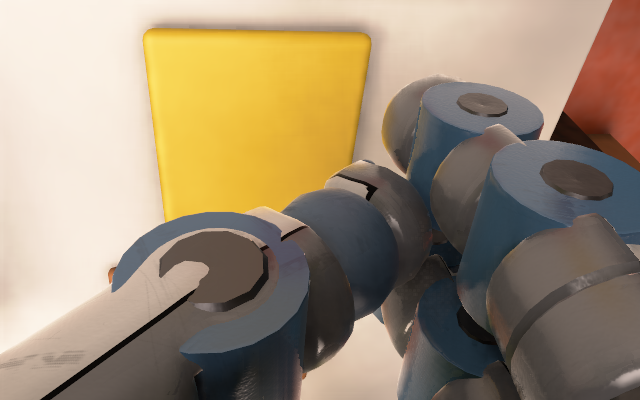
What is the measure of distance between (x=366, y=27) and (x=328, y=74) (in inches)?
0.65

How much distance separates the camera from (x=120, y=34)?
0.445 ft

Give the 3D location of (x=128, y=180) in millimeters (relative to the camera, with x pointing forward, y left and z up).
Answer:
(165, 59, 6)

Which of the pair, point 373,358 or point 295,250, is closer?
point 295,250

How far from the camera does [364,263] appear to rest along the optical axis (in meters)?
0.08

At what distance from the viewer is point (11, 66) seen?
0.446 feet

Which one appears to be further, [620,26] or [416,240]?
[620,26]

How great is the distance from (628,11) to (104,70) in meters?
1.16

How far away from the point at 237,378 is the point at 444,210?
1.65 inches

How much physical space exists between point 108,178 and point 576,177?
0.13 metres

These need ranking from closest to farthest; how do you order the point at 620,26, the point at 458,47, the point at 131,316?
the point at 131,316 → the point at 458,47 → the point at 620,26

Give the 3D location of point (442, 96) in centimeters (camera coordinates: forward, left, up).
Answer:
(9.6, -2.2, 1.9)

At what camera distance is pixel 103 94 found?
0.14 metres

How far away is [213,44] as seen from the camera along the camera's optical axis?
13.5 centimetres

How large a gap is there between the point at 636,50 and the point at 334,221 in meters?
1.24

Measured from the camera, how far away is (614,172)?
7.6 centimetres

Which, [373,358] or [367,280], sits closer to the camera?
[367,280]

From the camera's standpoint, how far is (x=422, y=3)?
144 mm

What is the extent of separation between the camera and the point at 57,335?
0.203 ft

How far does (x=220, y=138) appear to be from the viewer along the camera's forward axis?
0.15m

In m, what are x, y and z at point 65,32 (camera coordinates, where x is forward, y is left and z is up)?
(0.133, 0.063, 0.042)

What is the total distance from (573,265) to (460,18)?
10.6 cm

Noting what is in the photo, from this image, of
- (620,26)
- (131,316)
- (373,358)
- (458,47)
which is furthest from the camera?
(620,26)
